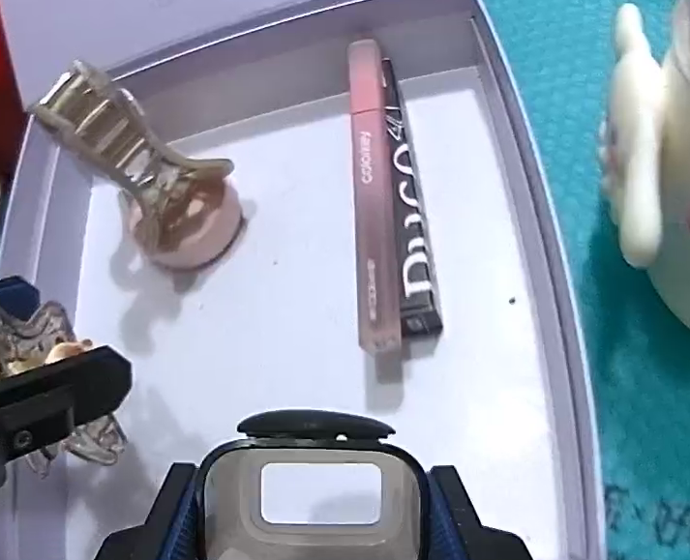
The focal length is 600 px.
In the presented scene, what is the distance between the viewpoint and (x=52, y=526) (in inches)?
8.84

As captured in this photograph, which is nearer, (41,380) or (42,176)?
(41,380)

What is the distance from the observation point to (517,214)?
23.1 centimetres

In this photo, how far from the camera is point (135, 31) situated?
9.57 inches

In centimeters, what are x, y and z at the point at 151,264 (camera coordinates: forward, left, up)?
(27.3, 9.2, 0.8)

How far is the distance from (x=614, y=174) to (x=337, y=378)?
0.415 ft

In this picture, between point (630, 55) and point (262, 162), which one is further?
point (262, 162)

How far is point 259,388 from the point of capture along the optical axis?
0.23 metres

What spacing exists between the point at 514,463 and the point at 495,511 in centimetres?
1.8

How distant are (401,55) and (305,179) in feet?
0.24

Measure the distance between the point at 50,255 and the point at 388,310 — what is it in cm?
17.4

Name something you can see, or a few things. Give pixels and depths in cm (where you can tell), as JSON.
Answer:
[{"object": "pink tube", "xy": [375, 185], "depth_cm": 21.1}, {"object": "smoky square-mouthed cap", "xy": [313, 514]}]

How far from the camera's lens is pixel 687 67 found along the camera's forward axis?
0.11m

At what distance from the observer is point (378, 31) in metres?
0.24

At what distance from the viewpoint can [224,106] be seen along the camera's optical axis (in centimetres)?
28.0

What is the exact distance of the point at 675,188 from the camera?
13.5 centimetres

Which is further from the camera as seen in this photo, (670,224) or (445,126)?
(445,126)

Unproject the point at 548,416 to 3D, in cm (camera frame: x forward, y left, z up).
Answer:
(20.0, -7.3, -4.8)
